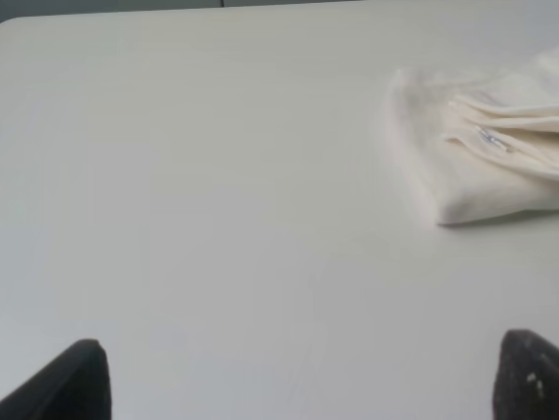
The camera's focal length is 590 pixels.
- Of the point at (470, 247) and the point at (235, 374), which has the smaller depth?
= point at (235, 374)
- Quick one: depth of the point at (13, 280), in mm? Just the number.
= 417
- the camera and the point at (243, 334) less than 600 mm apart? Return a boolean.
= true
- Give me the range from the camera to the point at (277, 207). Measure in mm. Just the number.
= 461
- How far is the point at (243, 334) located from the point at (13, 280), in mm? Just the number.
= 168
- Taking 300 mm as the threshold, is the point at (33, 153) beyond it from the camera? Return a boolean.
= true
- Give me the depth of the point at (339, 202). Measure in mm. Just the number.
= 463
